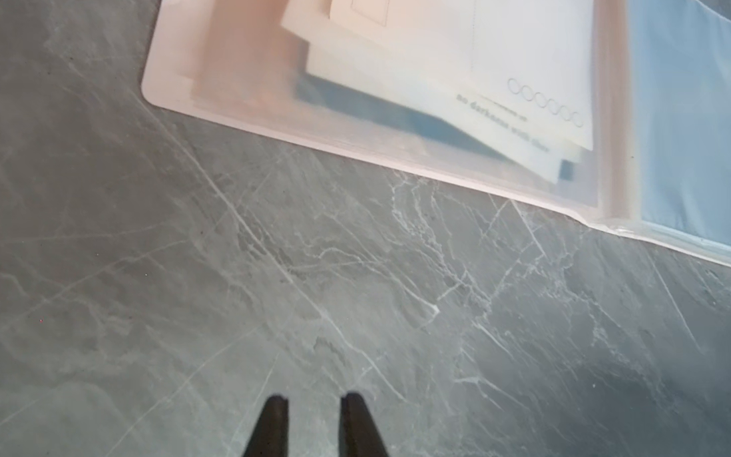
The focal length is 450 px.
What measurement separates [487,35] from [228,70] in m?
0.117

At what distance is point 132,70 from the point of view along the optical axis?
14.5 cm

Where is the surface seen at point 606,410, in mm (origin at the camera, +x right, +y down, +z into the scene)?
(117, 81, 248)

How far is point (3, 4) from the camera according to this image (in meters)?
0.127

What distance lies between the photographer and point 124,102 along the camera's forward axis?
144 millimetres

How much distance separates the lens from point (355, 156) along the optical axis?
18.1 cm

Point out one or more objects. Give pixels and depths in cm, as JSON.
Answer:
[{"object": "photo album", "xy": [169, 77], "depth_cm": 15.0}]

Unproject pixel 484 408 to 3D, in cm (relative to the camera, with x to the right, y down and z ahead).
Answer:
(5.0, 7.1, 21.2)

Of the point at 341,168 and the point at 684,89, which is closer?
the point at 341,168

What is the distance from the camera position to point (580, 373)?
9.52 inches

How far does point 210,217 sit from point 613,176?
19.6 cm

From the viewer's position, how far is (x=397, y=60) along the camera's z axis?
174mm

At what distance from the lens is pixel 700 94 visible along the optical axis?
0.278m

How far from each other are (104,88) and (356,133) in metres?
0.093

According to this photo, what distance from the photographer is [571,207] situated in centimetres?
22.6

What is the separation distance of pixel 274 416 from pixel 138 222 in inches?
3.52

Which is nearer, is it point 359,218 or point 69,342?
point 69,342
